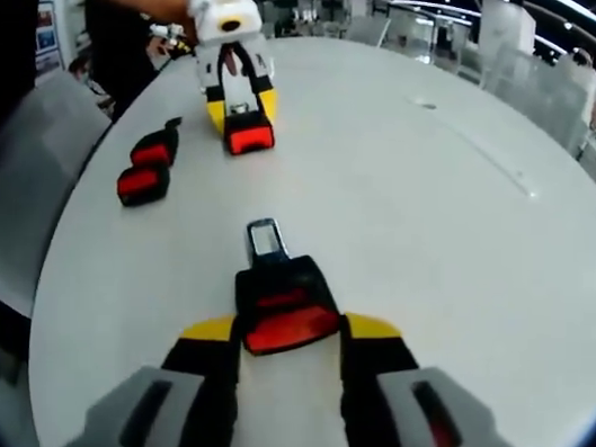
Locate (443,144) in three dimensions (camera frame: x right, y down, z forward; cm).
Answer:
(20.2, -10.5, 27.1)

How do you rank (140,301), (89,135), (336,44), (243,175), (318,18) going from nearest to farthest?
(140,301) < (243,175) < (89,135) < (336,44) < (318,18)

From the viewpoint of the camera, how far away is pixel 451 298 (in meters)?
0.136

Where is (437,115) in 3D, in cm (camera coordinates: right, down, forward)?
(25.4, -18.8, 34.1)

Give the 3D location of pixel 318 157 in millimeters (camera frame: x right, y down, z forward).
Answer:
(22, -69, 240)

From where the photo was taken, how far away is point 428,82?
50.5 cm

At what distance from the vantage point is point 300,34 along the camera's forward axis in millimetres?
4513

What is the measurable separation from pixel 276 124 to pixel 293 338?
0.265 m

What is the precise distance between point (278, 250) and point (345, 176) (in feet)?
0.346

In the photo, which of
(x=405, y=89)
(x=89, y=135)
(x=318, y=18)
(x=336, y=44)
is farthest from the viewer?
(x=318, y=18)

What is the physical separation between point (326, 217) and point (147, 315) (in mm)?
151

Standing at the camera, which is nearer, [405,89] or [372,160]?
[372,160]

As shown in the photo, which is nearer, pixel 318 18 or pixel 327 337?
pixel 327 337

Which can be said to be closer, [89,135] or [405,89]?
[89,135]

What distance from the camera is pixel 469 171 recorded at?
0.233 m

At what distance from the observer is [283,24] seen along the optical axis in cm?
446.4

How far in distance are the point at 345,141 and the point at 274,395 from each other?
25.6 cm

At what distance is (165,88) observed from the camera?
50.7cm

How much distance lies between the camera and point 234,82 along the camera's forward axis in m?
0.455

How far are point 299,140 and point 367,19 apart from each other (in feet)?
5.464

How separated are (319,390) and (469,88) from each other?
0.913 m

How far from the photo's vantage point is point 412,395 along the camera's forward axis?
0.049 meters

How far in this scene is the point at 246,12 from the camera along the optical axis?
171 mm
